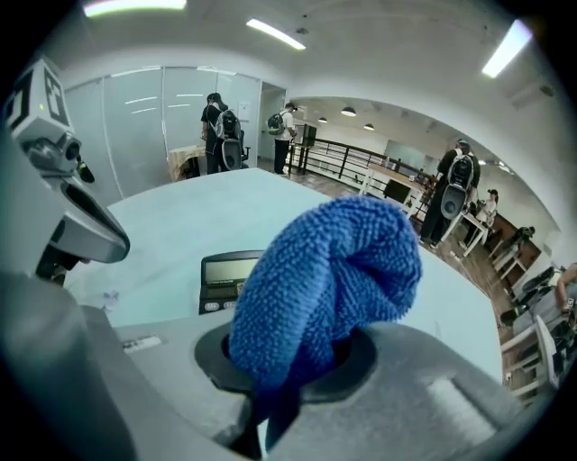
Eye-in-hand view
The depth of the spot at x=202, y=169 exceeds that of the spot at x=233, y=221 by 201 cm.
The spot at x=176, y=157 is at a depth of 143 cm.
From the look of it, the spot at x=242, y=178 is 52 cm from the camera.
The distance between the lens and the spot at x=329, y=173 is 348 cm.
In this image, the depth of the spot at x=285, y=122 is roughly 215 cm.
The camera is separated from the spot at x=251, y=244 by 24 cm.
